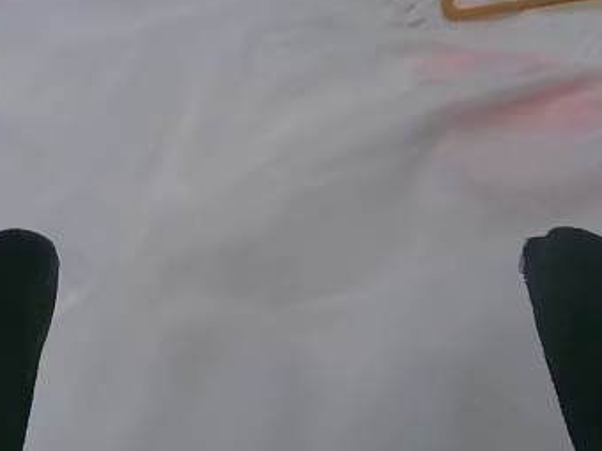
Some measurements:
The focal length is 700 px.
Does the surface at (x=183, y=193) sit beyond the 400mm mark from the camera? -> No.
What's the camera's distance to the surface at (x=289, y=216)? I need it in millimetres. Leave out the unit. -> 212
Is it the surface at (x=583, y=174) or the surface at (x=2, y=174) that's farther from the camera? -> surface at (x=2, y=174)
